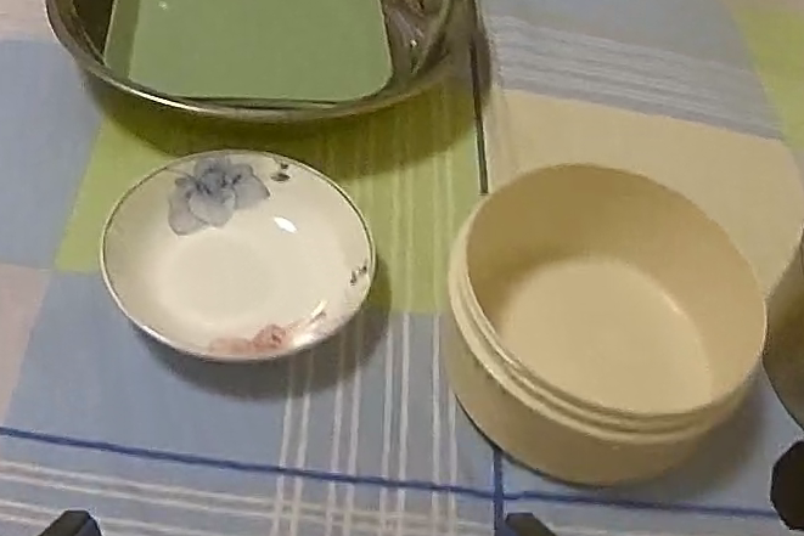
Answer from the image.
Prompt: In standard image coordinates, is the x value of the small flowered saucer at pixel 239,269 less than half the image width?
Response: yes

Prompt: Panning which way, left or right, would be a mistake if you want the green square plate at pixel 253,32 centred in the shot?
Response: right

